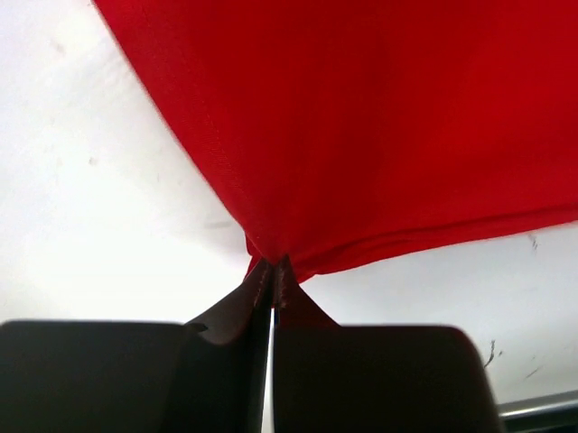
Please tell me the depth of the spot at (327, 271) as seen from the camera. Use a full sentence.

Along the camera's viewing axis, the spot at (327, 271) is 6.7 inches out.

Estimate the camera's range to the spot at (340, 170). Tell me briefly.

The spot at (340, 170) is at a depth of 5.8 inches.

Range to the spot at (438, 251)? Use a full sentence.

From where the picture was taken, the spot at (438, 251) is about 6.7 inches away.

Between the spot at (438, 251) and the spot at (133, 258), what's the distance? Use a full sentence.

The distance from the spot at (438, 251) to the spot at (133, 258) is 6.0 inches.

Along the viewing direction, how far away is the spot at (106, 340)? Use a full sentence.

From where the picture was taken, the spot at (106, 340) is about 1.3 inches away.

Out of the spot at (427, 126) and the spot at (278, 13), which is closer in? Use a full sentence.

Of the two, the spot at (427, 126) and the spot at (278, 13), the one nearest the camera is the spot at (278, 13).

